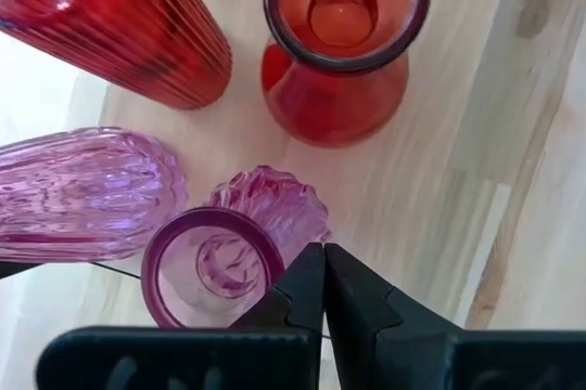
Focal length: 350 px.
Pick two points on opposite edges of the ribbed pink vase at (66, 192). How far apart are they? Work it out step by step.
Physical size: about 5.4 cm
Edges: (66, 131), (66, 261)
Size in the image = 261 - 131 = 130 px
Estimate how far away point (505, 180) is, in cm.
23.1
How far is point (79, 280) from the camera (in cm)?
25.7
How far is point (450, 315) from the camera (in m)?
0.241
